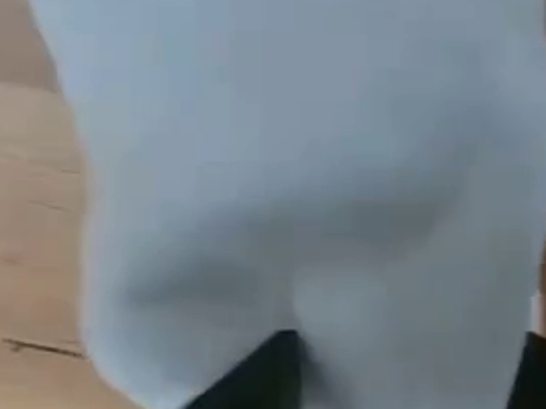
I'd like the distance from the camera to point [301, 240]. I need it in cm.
10.5 cm
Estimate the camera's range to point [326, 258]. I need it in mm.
104 mm
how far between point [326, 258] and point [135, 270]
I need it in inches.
1.3 in
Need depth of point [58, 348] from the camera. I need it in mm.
147 mm
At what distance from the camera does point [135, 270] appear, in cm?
11.6 cm
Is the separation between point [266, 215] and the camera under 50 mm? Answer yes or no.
no
